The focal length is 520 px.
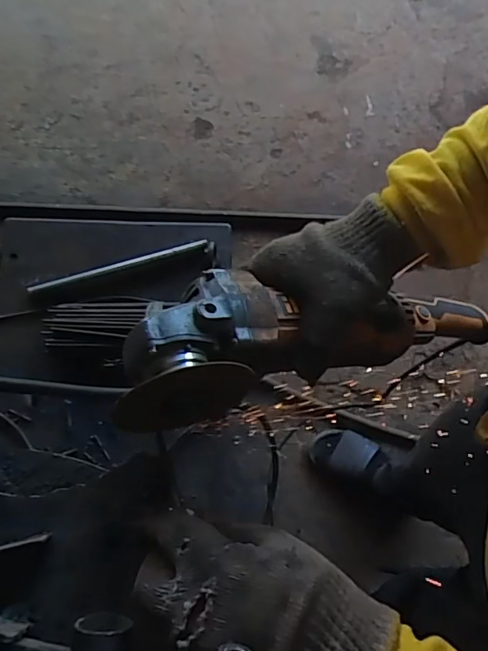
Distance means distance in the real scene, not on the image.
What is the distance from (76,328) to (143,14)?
1.349 meters

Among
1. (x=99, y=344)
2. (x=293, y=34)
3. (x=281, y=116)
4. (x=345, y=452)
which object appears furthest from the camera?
(x=293, y=34)

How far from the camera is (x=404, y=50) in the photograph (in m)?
1.591

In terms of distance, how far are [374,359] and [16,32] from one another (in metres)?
1.619

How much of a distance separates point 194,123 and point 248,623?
53.95 inches

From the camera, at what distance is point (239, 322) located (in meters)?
0.325

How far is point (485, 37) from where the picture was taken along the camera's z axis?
1.627 meters

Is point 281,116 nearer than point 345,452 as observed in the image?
No

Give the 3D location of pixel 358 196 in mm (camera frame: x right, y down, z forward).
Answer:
(295, -334, 1342)

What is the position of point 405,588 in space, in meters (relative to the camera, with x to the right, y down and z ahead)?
(0.317, 0.518, 1.021)

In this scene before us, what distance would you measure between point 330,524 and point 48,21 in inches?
62.95

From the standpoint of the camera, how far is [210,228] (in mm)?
726

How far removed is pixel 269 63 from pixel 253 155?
1.139 feet

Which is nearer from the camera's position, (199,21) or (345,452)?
(345,452)

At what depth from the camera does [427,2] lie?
1.696 m

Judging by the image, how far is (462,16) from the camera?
1675mm

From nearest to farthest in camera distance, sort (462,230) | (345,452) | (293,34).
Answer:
1. (462,230)
2. (345,452)
3. (293,34)

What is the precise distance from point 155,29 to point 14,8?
0.426 m

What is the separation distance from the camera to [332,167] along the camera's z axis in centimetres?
137.1

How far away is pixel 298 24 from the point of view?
163.1 centimetres

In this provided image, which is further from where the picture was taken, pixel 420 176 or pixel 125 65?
pixel 125 65

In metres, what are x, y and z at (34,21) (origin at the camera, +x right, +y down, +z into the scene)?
(-0.627, -0.908, 1.549)

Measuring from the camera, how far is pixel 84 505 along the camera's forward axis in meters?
0.340
